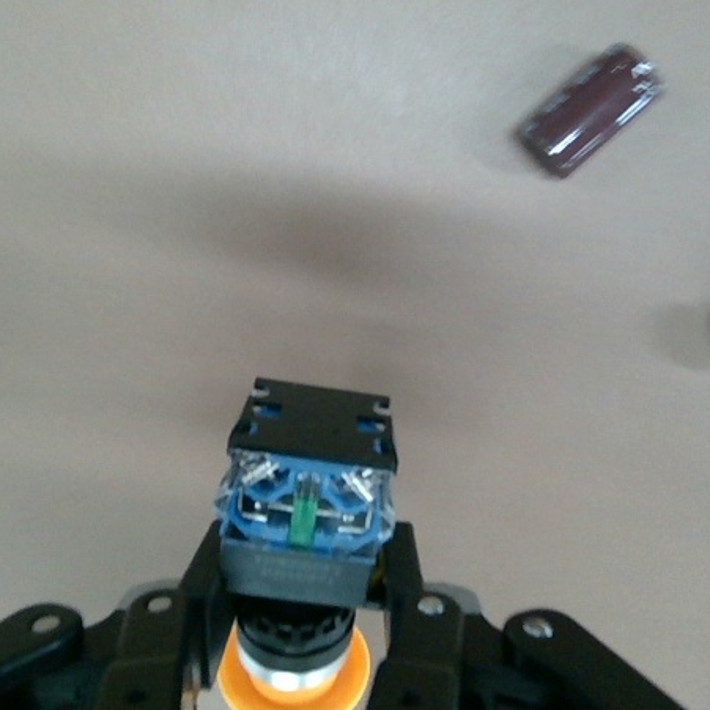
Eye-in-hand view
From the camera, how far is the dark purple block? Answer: 24.6 centimeters
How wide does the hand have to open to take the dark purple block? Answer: 3.0 centimeters
